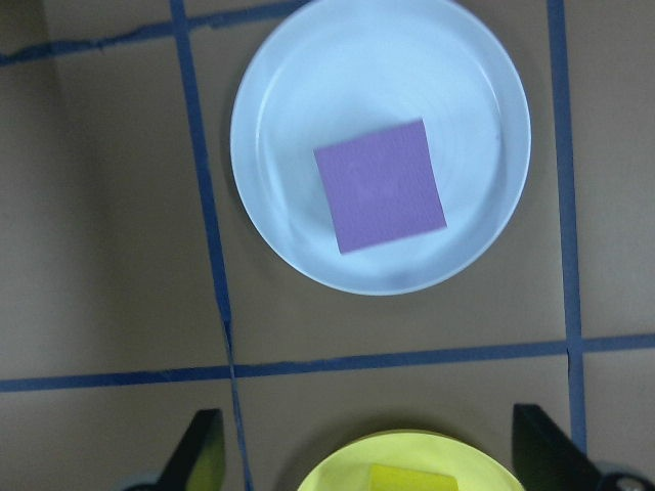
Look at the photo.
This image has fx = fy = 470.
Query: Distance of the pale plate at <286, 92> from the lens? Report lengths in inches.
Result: The camera is 12.4in from the pale plate at <286, 92>.
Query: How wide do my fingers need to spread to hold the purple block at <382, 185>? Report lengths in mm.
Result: It measures about 71mm.
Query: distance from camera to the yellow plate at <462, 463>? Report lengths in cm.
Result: 34.1cm or so.
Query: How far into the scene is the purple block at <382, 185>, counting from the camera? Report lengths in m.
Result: It's roughly 0.314m from the lens.
